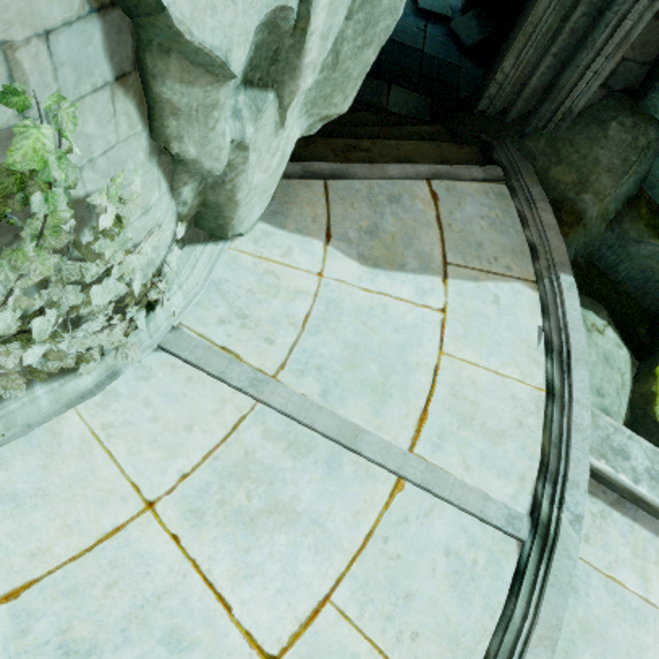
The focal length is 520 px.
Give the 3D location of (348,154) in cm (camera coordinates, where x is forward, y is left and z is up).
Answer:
(667, -28, 230)

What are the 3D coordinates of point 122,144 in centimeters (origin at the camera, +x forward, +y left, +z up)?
(314, 120, 110)

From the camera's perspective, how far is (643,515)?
514cm

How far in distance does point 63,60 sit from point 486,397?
14.6 feet

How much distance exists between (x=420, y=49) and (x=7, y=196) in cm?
930

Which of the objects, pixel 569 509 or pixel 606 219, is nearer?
pixel 569 509

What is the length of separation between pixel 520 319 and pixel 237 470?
3.57 m

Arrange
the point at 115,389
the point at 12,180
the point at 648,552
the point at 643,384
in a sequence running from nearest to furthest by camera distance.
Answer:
the point at 12,180
the point at 115,389
the point at 648,552
the point at 643,384

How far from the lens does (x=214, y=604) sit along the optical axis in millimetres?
3931

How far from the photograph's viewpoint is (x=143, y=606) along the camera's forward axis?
384cm

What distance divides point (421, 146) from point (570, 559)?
539cm

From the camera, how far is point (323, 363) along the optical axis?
5.02 meters

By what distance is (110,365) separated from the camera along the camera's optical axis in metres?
4.50

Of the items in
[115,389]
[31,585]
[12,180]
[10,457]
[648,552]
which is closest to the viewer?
[12,180]

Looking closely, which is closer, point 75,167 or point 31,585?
point 75,167

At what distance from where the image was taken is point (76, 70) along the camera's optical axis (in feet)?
8.26

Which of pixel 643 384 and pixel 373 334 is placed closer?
pixel 373 334

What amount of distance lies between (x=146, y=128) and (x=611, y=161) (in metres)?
6.02

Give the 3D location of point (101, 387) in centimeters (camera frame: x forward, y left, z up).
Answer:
(443, 180, -45)

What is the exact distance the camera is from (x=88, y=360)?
164 inches

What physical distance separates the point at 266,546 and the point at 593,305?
5635mm

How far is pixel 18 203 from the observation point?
8.74ft

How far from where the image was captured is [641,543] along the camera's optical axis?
5.00 m
